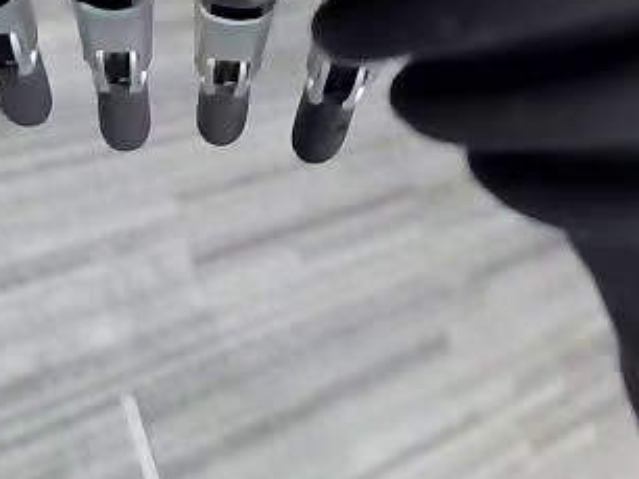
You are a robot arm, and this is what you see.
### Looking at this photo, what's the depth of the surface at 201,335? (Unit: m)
About 0.661 m.

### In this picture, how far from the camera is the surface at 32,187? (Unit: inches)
About 22.3 in.

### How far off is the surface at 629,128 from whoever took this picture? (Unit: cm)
About 7.0 cm.

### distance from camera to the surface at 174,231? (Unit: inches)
About 25.4 in.

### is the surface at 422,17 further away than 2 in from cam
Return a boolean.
True

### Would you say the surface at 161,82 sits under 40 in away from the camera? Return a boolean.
True

